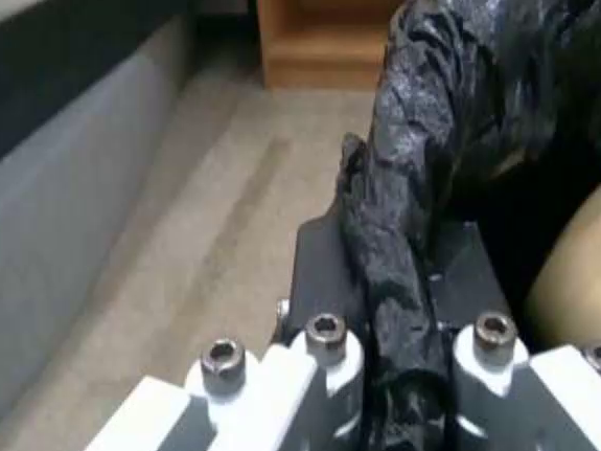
Operator: Which is farther out, the spot at (244,443) or the spot at (346,355)?
Robot: spot at (346,355)
Operator: In three-dimensional space, how far apart are the spot at (93,128) and the spot at (267,153)? (Unit: meters) Just the number.
Robot: 0.330
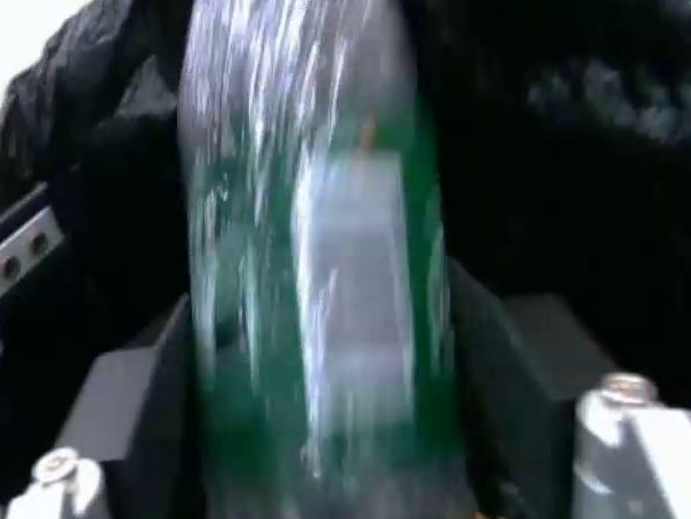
Operator: In three-dimensional space, how far apart are the spot at (7,137) and the spot at (56,257)? (Unit: meters) Just the number.
Robot: 0.031
